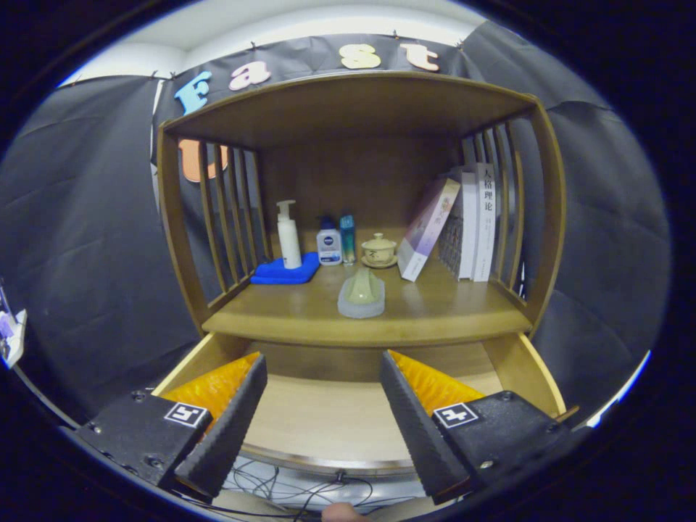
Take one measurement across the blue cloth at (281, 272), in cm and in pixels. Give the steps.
Physical span ≈ 16.3 cm
Endpoints: (252, 279), (319, 264)
Apparent span = sqrt((319 - 252)^2 + (279 - 264)^2) = 69 px
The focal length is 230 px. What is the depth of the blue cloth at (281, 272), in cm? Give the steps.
Depth = focal length * physical span / apparent span = 230 * 16.3 / 69 = 54.3 cm
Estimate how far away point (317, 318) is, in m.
0.353
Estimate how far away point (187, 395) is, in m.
0.080
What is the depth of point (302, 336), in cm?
31.0
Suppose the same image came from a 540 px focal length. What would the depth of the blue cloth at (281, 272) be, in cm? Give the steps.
Depth = focal length * physical span / apparent span = 540 * 16.3 / 69 = 127.6 cm
